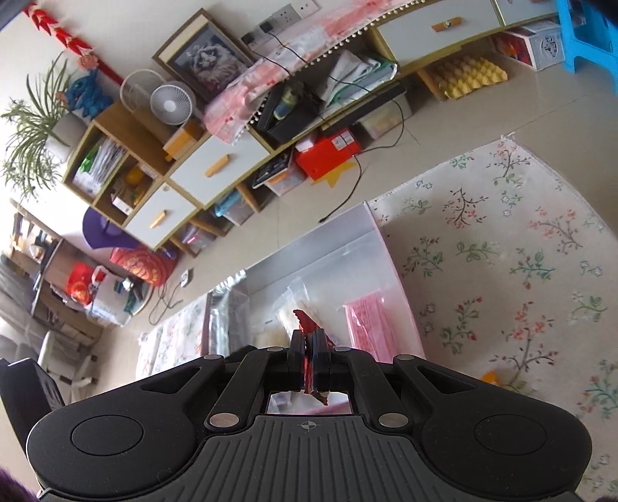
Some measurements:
Distance from camera: which is greater, the point at (466, 354) or the point at (181, 147)?
Answer:
the point at (181, 147)
If I drew a straight line from the point at (515, 226) to the point at (254, 48), how long would it be? [millimeters] Roughly is fine. Spell it out.
Answer:
one thousand seventy-three millimetres
Along the viewing direction, how far away is the point at (515, 226)? [millimeters] Roughly is fine. Spell it out.
Answer:
two hundred twenty millimetres
Range to the point at (254, 48)? [millimeters] Roughly is fine. Spell it out.
Answer:
eight hundred thirty-eight millimetres
